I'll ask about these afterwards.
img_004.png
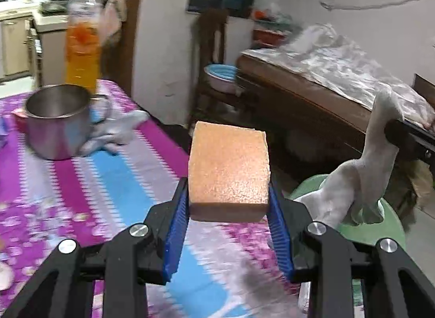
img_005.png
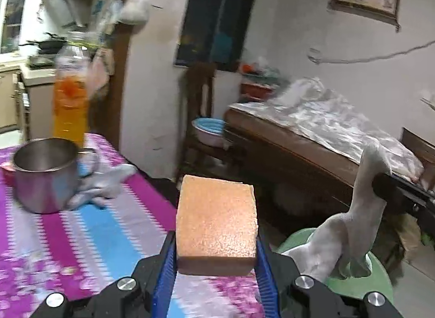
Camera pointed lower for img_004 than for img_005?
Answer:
yes
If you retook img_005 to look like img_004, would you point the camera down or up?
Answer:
down
